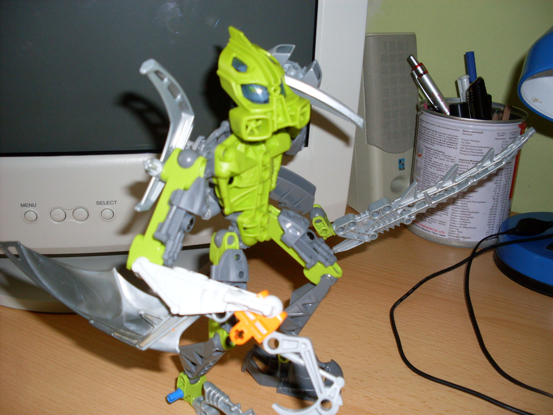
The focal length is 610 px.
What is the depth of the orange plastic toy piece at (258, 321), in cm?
27.5
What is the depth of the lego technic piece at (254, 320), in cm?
27.5
